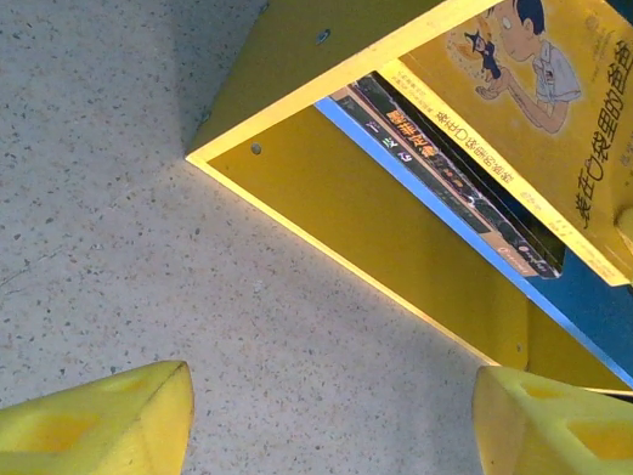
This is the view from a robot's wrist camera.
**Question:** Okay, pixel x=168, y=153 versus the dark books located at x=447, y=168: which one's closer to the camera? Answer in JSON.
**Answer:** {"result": "dark books located at x=447, y=168"}

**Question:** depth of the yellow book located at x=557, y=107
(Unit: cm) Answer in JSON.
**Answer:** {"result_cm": 27.1}

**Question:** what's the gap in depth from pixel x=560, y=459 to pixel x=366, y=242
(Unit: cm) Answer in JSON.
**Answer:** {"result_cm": 37.6}

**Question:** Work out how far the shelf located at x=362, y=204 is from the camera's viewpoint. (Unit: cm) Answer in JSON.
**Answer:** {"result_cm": 44.1}

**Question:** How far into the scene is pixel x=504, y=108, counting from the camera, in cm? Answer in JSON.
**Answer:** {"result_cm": 25.1}

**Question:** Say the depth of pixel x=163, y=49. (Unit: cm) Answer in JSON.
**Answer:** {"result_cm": 34.1}

